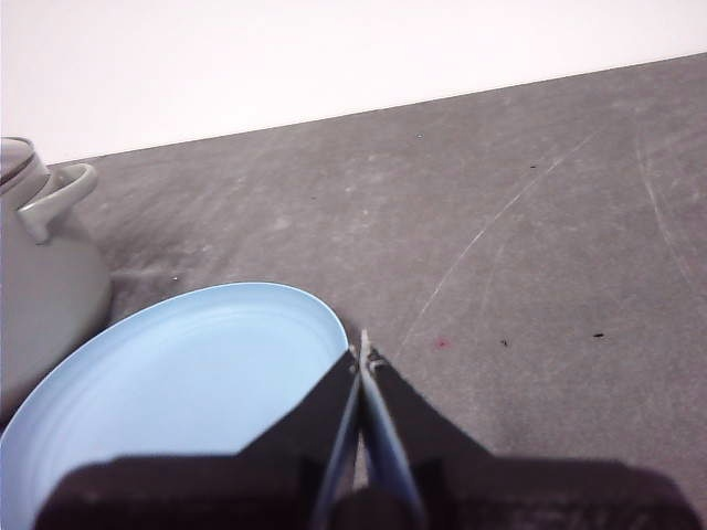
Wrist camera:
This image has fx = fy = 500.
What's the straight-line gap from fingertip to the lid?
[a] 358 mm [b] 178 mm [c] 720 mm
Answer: [a] 358 mm
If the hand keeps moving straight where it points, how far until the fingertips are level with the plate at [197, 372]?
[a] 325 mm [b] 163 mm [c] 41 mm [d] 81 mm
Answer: [b] 163 mm
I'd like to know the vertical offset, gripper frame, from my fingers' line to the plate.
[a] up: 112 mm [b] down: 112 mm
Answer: [b] down: 112 mm
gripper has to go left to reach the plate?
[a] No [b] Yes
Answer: [b] Yes
